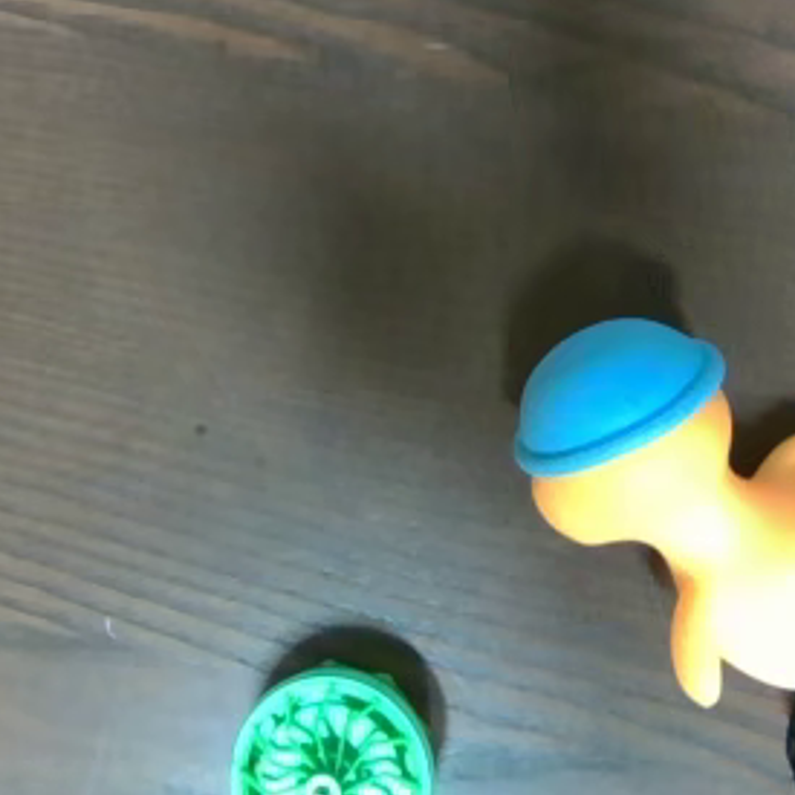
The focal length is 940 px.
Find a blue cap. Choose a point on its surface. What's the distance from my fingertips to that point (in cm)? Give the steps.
Where the fingertips would meet: pixel (321, 689), depth ~ 9.5 cm
Blue cap: pixel (628, 380), depth ~ 21.3 cm
Forward = object depth - fingertip depth = 21.3 - 9.5 = 11.8 cm
Right of the fingertips ~ 6.8 cm
Down from the fingertips ~ -2.9 cm
Distance = sqrt(forward**2 + right**2 + down**2) = sqrt(11.8**2 + 6.8**2 + (-2.9)**2) = 13.9 cm
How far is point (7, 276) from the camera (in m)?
0.291
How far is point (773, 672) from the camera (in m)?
0.217
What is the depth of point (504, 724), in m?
0.253
